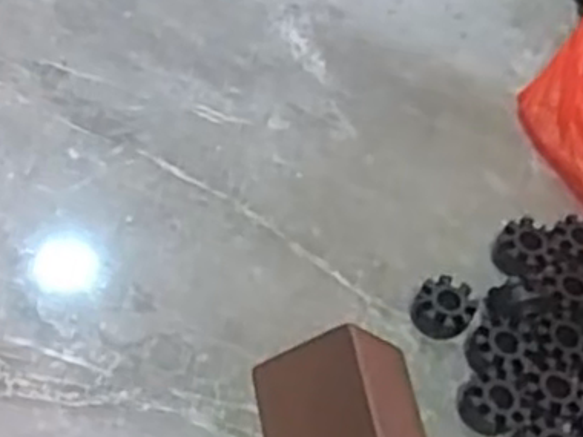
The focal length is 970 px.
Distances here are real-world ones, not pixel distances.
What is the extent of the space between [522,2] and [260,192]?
0.158m

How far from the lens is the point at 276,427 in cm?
30.0

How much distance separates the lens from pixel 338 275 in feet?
1.119

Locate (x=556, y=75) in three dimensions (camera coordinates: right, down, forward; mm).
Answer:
(99, -54, 397)

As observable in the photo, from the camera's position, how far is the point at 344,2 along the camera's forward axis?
0.419 m

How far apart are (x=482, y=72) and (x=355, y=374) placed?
0.162 metres

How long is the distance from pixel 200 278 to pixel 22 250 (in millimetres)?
61

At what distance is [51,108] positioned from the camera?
35.5cm

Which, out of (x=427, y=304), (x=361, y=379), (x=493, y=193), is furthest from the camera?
(x=493, y=193)

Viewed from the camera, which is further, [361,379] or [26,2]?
[26,2]

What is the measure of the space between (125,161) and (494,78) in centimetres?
15.5

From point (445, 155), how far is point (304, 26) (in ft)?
0.262

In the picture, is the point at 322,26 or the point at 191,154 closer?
the point at 191,154

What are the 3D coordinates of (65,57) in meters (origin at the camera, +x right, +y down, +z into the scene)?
(-0.088, -0.063, 0.370)

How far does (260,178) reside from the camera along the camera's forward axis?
14.10 inches

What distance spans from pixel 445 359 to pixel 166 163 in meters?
0.118

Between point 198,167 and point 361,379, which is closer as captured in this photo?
point 361,379

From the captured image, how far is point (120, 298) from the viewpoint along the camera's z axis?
1.038 ft

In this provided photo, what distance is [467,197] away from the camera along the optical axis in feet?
1.215

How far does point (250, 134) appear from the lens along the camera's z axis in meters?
0.369

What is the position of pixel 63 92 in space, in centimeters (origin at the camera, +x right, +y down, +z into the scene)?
(-8.7, -4.8, 36.0)

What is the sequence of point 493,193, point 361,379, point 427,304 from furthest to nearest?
point 493,193
point 427,304
point 361,379

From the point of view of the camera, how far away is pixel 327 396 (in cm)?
29.7
